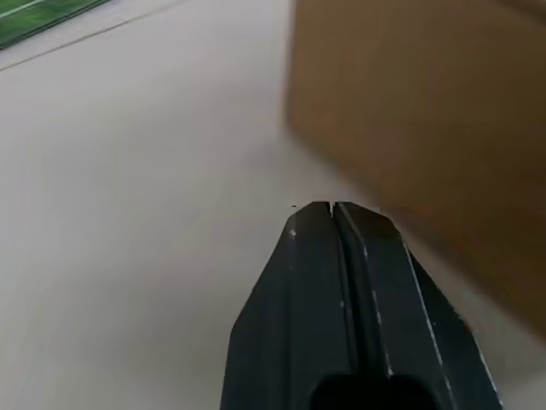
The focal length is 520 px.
is point (335, 74) nearer to camera compared to point (333, 301)
Reply YES or NO.
NO
Give me the range from the camera to point (537, 71). A rough figure will do. Tell me briefly.
Point (537, 71) is at a depth of 3 in.
Say which is nearer to the lens: point (406, 294) or point (533, 304). Tell me briefly.
Weighing point (406, 294) against point (533, 304) for camera distance, the nearer is point (406, 294).
From the camera, how far is point (496, 359)? A rough figure will do. Tell me briefly.
Along the camera's viewing axis, point (496, 359) is 4 in out.
Distance of point (335, 219) from the lens? A rough figure will do. Tell me briefly.
In camera coordinates, point (335, 219) has a depth of 4 in.
